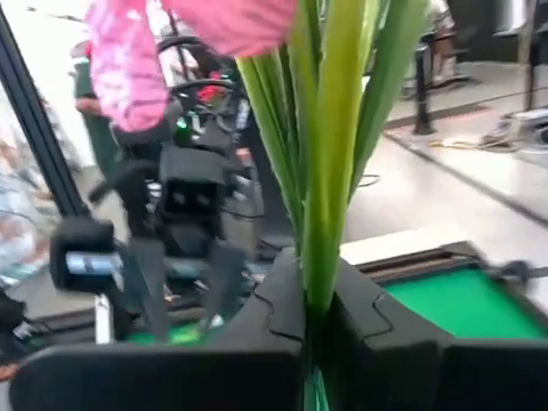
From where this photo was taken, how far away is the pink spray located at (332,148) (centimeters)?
Around 7.2 cm.
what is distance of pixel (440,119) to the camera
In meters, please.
Around 4.319 m.
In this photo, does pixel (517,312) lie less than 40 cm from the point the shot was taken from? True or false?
False.
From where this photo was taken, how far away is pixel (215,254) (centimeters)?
Around 28.3 cm.
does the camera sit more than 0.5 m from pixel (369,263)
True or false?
True.
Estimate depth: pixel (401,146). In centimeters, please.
Around 398.9 cm.
